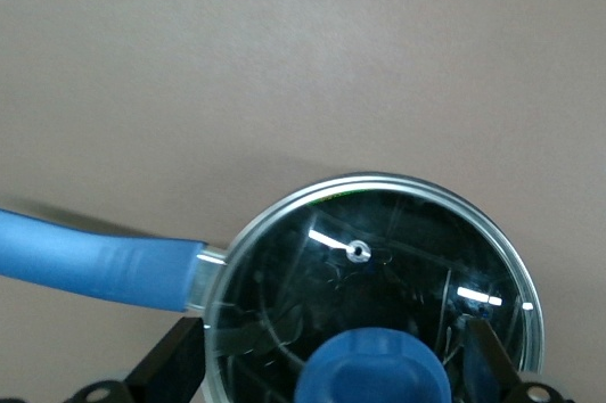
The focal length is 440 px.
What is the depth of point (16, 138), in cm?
29.6
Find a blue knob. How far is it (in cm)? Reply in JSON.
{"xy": [371, 388], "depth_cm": 15.6}
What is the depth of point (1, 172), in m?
0.297
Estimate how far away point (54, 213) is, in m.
0.299
